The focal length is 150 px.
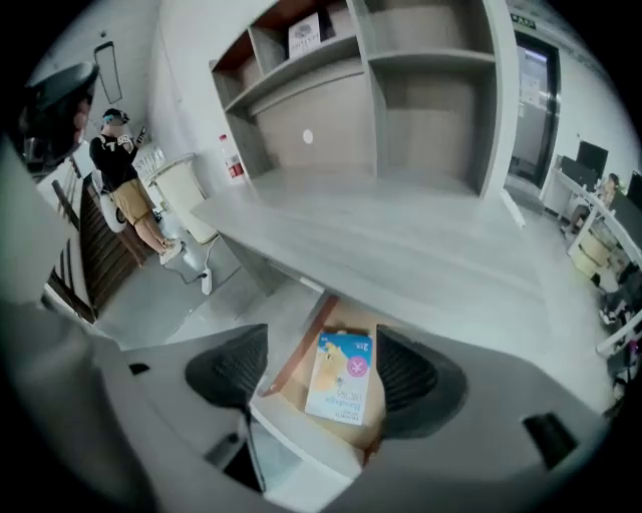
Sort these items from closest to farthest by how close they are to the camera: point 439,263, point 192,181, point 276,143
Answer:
point 439,263 < point 276,143 < point 192,181

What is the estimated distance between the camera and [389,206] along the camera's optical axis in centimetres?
23.3

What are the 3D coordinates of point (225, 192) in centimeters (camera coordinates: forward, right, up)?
(55.9, -41.9, 26.5)

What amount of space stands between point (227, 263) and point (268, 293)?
0.340 metres

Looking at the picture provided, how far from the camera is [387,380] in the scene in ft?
0.236

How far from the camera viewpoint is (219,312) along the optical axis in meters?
0.772

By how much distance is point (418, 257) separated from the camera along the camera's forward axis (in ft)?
0.499

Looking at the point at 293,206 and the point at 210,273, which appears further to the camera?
the point at 210,273

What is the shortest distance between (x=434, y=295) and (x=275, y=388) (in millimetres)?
248

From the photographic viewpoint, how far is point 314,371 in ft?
0.616

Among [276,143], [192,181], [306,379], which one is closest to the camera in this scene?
[306,379]

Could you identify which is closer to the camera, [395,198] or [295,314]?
[395,198]

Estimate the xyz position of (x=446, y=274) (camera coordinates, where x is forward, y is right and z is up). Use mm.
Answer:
(130, 127, -20)

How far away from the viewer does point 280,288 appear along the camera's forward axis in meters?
1.022

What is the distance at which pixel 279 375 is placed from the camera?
0.181 m

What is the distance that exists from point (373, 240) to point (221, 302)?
937 mm

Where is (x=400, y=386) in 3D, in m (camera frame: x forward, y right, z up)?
(0.061, 0.042, -0.071)

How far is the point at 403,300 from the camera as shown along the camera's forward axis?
0.123 m

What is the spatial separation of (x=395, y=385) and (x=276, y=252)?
18.8cm

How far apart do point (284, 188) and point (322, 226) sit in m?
0.245

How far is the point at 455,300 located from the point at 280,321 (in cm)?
91.9

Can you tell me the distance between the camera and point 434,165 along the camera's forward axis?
32.7cm
